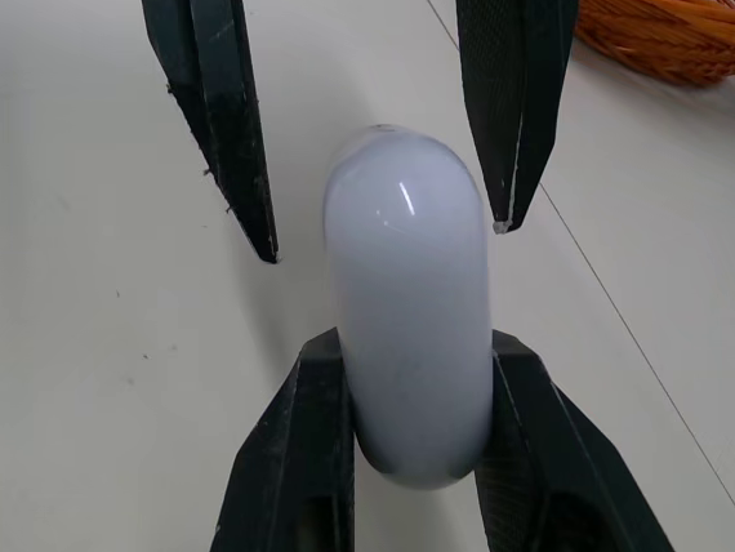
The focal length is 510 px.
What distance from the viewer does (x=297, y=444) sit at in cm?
6.2

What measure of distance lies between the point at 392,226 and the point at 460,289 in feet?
0.040

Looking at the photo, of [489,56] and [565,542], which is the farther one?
[489,56]

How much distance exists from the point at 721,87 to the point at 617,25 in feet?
0.452

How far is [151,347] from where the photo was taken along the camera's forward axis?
158 mm

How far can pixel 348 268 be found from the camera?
6.7 cm

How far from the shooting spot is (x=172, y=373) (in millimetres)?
155

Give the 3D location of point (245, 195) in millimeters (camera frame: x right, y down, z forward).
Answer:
(-20, -13, 84)

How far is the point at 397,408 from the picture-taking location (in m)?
0.068

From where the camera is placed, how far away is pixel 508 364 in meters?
0.073

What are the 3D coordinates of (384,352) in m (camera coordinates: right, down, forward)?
(0.002, 0.010, 0.066)

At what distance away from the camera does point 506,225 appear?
10.1 centimetres

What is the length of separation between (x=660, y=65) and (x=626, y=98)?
0.056 metres

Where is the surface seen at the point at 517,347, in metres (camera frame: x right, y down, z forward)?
(0.023, 0.011, 0.077)

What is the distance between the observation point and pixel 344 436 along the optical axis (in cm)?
6.4

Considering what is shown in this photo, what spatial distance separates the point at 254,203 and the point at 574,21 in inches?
2.47

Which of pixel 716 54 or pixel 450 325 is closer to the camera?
pixel 450 325

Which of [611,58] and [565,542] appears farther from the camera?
[611,58]

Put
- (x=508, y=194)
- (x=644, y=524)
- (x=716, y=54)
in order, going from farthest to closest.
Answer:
(x=716, y=54), (x=508, y=194), (x=644, y=524)

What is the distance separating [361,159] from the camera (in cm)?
6.9

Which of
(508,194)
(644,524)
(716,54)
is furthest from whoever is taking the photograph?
(716,54)

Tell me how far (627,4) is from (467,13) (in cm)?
28.8
